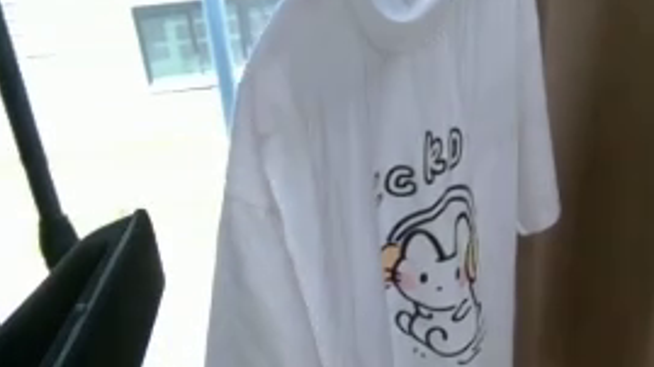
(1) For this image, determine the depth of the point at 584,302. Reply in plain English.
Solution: The point at 584,302 appears at a camera distance of 117 cm.
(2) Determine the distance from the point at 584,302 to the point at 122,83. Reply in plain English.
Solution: The real-world distance between the point at 584,302 and the point at 122,83 is approximately 73 cm.
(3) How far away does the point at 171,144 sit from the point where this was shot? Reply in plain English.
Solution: The point at 171,144 lies at roughly 119 cm from the camera.
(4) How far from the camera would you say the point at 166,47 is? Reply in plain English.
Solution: The estimated depth of the point at 166,47 from the camera is 111 cm.
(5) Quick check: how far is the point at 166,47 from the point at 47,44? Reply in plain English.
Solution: The actual distance between the point at 166,47 and the point at 47,44 is close to 15 cm.
